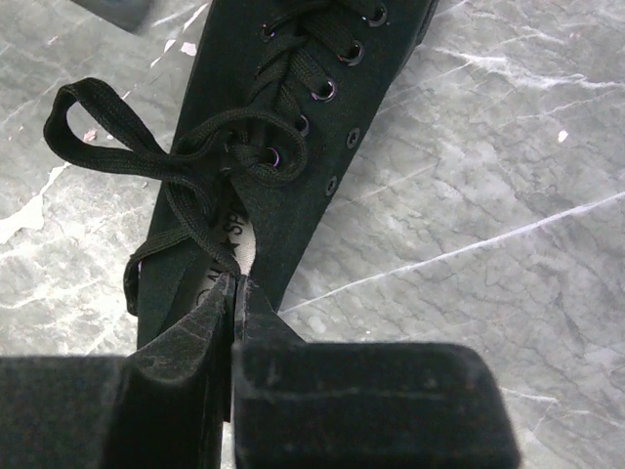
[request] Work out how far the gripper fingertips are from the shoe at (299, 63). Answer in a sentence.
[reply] From the fingertips, the distance to the shoe at (299, 63) comes to 8.2 centimeters.
